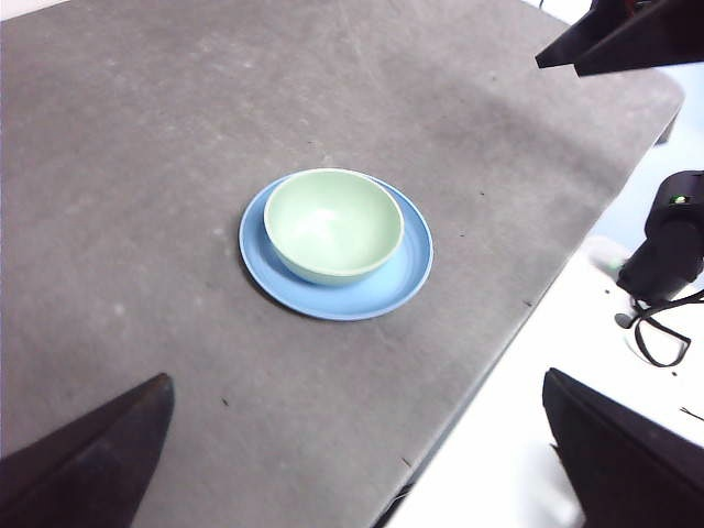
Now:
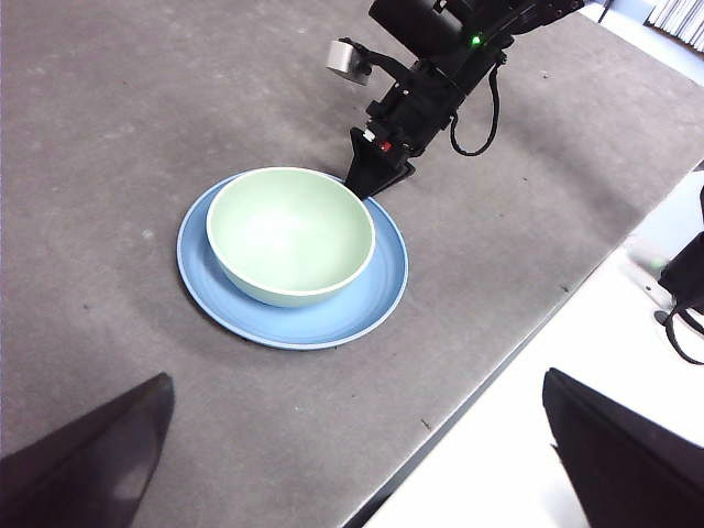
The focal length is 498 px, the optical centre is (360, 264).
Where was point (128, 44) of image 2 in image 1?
[74, 104]
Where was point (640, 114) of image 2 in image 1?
[590, 106]
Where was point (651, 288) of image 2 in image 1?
[610, 291]
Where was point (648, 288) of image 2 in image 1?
[607, 291]
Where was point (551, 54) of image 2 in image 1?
[498, 52]
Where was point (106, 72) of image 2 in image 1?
[56, 139]
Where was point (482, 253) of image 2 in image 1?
[446, 278]
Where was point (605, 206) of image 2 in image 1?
[561, 210]
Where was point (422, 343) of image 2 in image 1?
[397, 381]
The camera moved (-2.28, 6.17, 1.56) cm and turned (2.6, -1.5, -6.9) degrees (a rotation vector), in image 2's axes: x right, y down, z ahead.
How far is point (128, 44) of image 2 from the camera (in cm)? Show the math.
In image 1: (74, 104)
Lens distortion: small
With the camera's turn undone = (74, 104) rotated by (-2.6, 1.5, 6.9) degrees = (114, 99)
Parallax in y = 99 - 44 = 55 px
Pixels from centre = 99 - 264 = -165 px
Depth = (focal length * move down - pixels from centre * move ahead) / parallax = (498 * 6.17 - (-165) * 1.56) / 55 = (3072.66 - (-257.4)) / 55 = 3330.06 / 55 = 60.5 cm
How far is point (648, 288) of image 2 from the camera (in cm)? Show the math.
In image 1: (607, 291)
Lens distortion: small
With the camera's turn undone = (607, 291) rotated by (-2.6, 1.5, 6.9) degrees = (618, 345)
Parallax in y = 345 - 288 = 57 px
Pixels from centre = 345 - 264 = 81 px
Depth = (focal length * move down - pixels from centre * move ahead) / parallax = (498 * 6.17 - 81 * 1.56) / 57 = (3072.66 - 126.36) / 57 = 2946.3 / 57 = 51.7 cm
